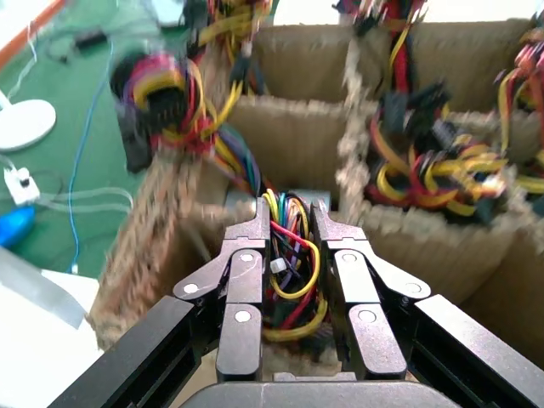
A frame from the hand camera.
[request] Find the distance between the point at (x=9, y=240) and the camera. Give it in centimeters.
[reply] 153.1
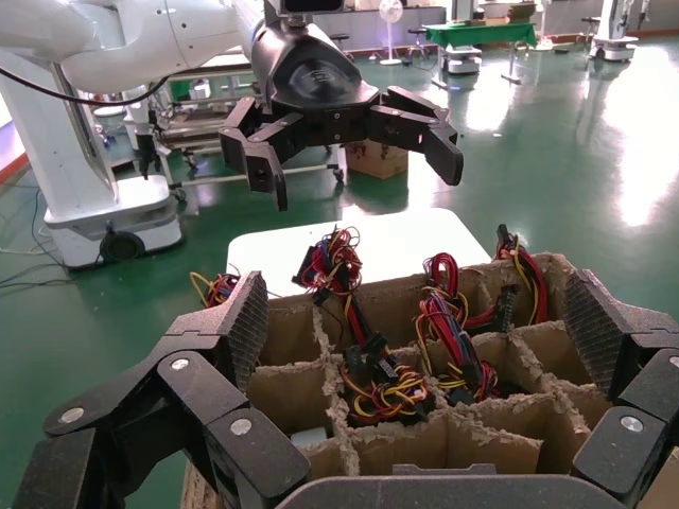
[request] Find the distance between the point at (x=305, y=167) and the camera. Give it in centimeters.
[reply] 358.6
